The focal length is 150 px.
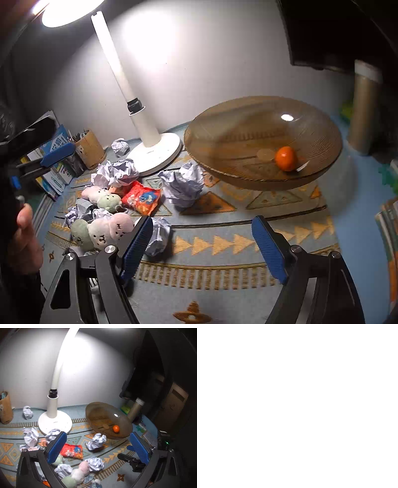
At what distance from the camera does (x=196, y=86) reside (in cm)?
34.2

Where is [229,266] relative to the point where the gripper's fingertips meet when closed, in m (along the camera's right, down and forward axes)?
(0.032, 0.071, 0.030)

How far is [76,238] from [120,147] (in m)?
0.327

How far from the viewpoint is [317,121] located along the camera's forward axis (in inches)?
7.85

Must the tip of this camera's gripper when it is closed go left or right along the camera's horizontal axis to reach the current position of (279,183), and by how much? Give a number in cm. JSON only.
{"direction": "right", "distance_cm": 7.9}

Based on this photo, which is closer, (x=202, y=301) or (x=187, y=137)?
(x=202, y=301)

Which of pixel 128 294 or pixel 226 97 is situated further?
pixel 226 97

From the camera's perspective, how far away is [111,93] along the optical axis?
1.162 feet

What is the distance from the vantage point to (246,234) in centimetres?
18.2

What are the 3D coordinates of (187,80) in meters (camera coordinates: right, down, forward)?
(-0.032, -0.242, 0.330)

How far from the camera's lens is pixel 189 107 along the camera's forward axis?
385 mm

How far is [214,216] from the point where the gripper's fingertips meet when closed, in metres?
0.090

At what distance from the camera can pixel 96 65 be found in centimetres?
28.3

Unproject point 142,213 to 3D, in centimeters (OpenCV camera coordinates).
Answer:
(-9.7, 6.1, 23.8)

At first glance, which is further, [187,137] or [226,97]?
[226,97]

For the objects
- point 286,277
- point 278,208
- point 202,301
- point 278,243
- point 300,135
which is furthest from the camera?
point 300,135

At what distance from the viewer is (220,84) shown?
0.330m

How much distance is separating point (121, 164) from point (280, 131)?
33.9cm

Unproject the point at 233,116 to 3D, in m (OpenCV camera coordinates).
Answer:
(0.073, -0.135, 0.324)

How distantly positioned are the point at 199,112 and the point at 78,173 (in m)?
0.502

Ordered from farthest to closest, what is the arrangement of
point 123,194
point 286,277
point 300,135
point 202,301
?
point 123,194, point 300,135, point 202,301, point 286,277

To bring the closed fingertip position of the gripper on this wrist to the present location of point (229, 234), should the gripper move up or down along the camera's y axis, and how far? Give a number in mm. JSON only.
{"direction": "down", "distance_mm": 39}

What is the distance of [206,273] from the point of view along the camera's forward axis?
16.0 centimetres

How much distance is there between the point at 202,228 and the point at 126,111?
405mm

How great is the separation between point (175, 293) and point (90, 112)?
1.862 ft

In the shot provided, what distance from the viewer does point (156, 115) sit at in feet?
1.328

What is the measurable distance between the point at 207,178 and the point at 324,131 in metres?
0.226
